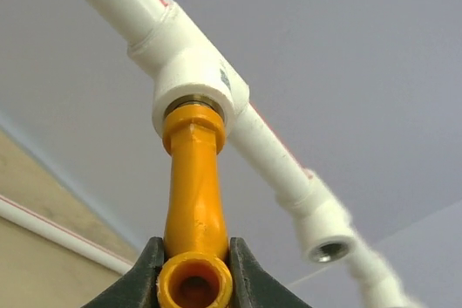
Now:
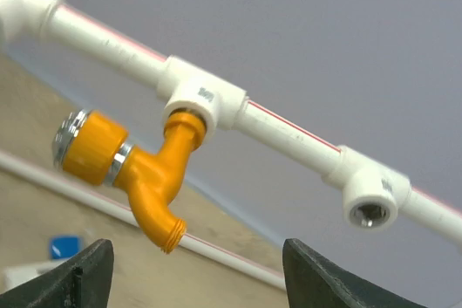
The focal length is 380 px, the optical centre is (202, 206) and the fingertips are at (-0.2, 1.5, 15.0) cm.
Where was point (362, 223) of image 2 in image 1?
[316, 259]
